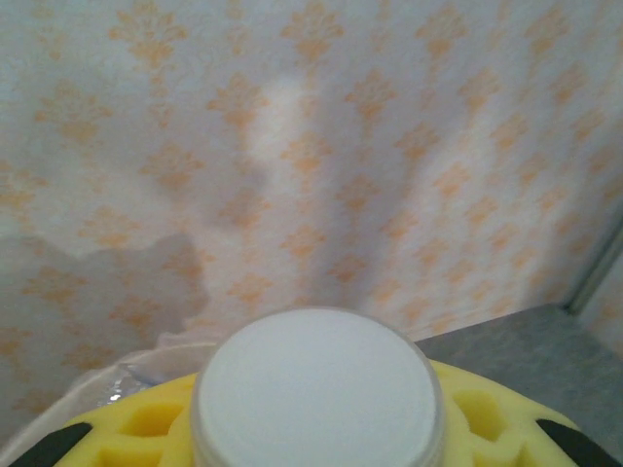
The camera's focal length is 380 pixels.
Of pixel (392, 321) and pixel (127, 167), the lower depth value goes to pixel (127, 167).
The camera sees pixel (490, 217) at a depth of 0.59 m.
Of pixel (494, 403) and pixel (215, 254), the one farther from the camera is pixel (215, 254).
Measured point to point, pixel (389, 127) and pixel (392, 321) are 0.36 m apart.
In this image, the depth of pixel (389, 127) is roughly 0.44 m.
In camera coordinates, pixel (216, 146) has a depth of 0.38 m.
